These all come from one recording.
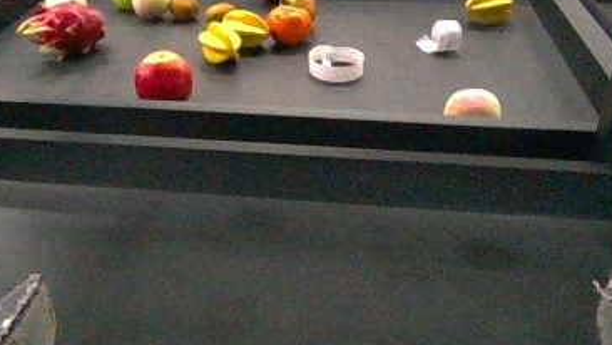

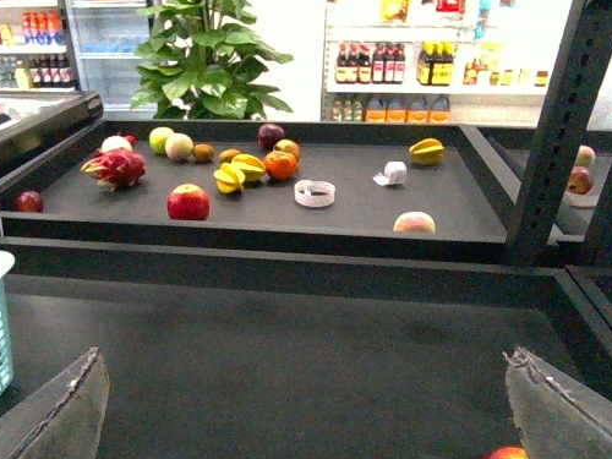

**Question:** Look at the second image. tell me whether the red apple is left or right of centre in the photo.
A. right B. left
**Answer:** B

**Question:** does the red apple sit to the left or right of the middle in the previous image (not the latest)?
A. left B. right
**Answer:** A

